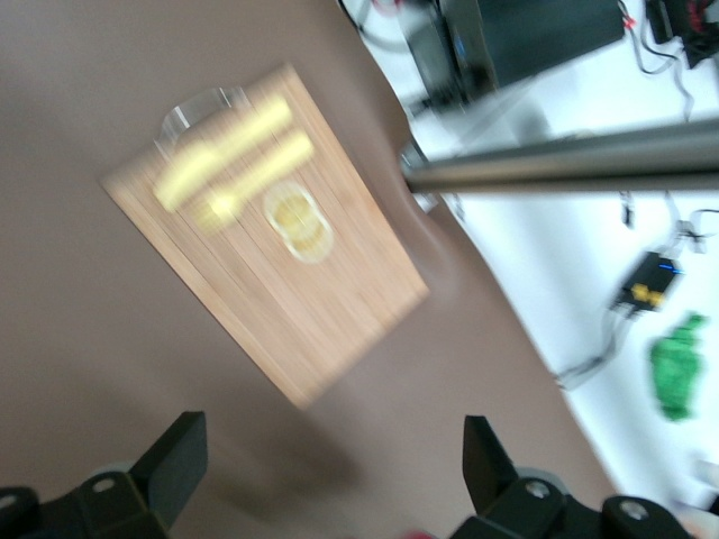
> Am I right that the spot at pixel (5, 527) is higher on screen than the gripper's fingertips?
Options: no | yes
no
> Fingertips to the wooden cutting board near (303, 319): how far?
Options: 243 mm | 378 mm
378 mm
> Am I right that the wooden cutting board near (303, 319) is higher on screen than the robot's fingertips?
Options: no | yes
yes
